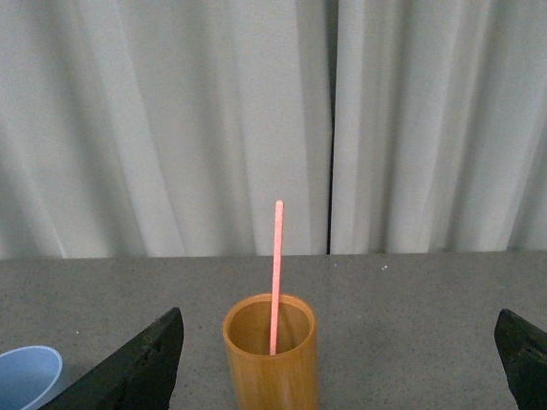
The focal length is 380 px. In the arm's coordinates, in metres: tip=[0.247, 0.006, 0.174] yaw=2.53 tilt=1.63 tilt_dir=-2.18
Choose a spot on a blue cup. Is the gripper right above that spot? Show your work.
Blue cup: pixel (31, 375)
Spot straight below the gripper: below the image
Gap right in the image ≈ -0.270 m
Gap up in the image ≈ 0.176 m
Image right, in the arm's axes = (cos(yaw), sin(yaw)) = (cos(2.53), sin(2.53)) = (-0.819, 0.574)
Image up, in the arm's axes = (-sin(yaw), cos(yaw)) = (-0.574, -0.819)
Move = gap right · image right + gap up · image up = -0.270 · (-0.819, 0.574) + 0.176 · (-0.574, -0.819) = (0.120, -0.299) m
Goal = tip + move = (0.247, 0.006) + (0.120, -0.299) = (0.367, -0.293) m
Distance to move = √(0.120² + (-0.299)²) = 0.322 m
Lined up (within 0.02 m)? 0.322 ≥ 0.02, so no
